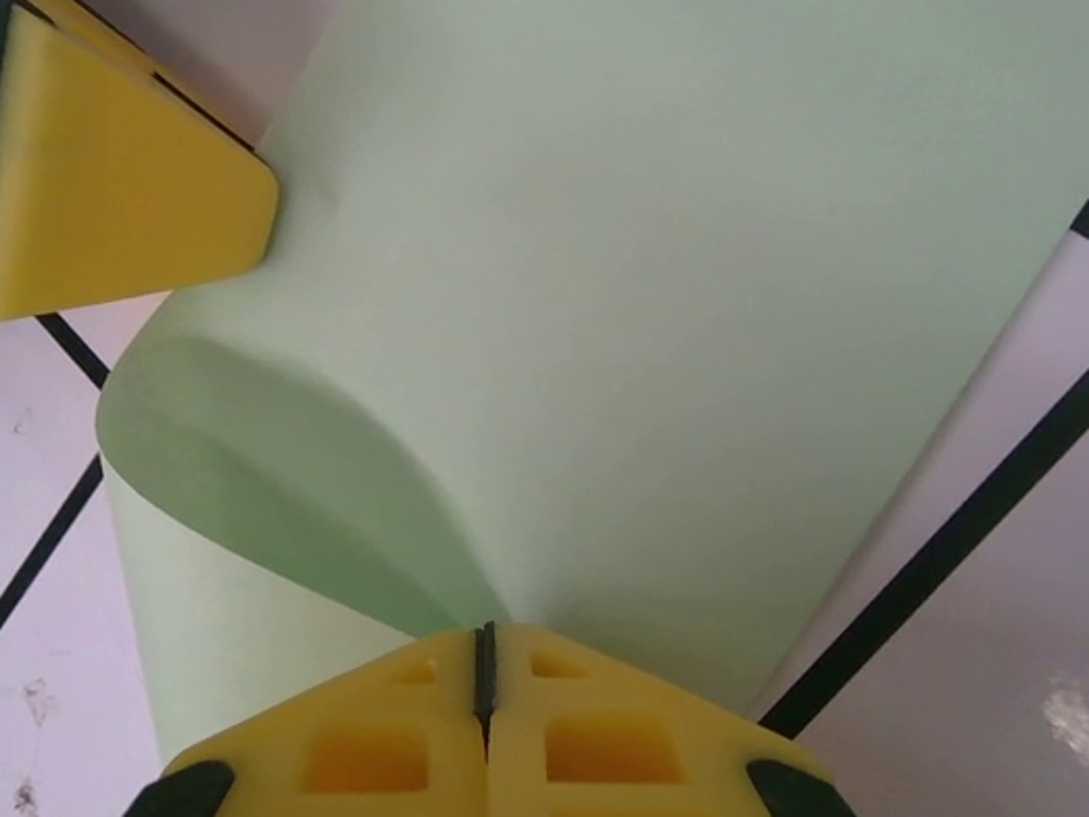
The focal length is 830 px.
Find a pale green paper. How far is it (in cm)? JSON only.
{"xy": [681, 178], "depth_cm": 10.5}
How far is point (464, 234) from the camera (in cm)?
11.6
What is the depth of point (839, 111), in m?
0.098
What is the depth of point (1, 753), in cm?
14.2
